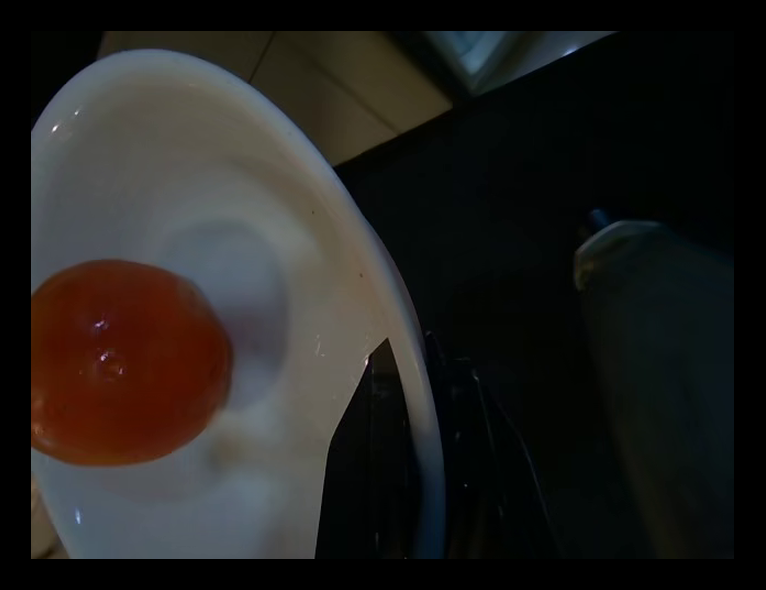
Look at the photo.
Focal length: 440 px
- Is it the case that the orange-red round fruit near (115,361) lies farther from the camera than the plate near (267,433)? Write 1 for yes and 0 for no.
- 0
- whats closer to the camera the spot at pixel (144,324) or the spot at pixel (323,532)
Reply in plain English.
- Should be the spot at pixel (323,532).
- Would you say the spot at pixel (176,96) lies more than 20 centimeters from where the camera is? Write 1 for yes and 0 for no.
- 0
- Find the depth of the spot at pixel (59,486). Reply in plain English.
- It's 14.9 centimeters away.
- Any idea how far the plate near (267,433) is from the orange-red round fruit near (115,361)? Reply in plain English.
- Somewhere around 5.8 centimeters.
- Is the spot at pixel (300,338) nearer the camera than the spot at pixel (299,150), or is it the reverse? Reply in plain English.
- The closer one is the spot at pixel (299,150).
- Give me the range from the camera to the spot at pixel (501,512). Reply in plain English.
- 6.4 centimeters or so.
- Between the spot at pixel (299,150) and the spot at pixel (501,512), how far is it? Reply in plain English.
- 6.6 centimeters or so.
